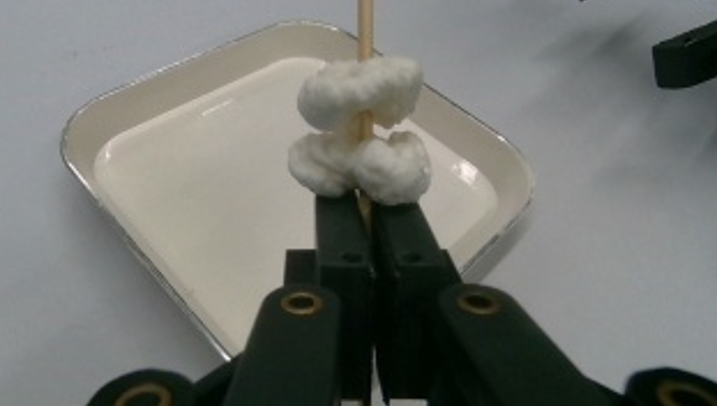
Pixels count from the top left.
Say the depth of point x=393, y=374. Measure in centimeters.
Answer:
The camera is 7.5 centimeters from point x=393, y=374.
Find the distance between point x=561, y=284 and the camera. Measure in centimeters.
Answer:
Close to 20.5 centimeters.
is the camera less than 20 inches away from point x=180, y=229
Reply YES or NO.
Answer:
YES.
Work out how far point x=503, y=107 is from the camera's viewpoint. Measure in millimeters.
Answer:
It's 272 millimeters away.
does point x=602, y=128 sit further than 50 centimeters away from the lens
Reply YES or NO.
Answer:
NO.
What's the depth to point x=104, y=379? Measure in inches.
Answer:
It's roughly 5.8 inches from the lens.
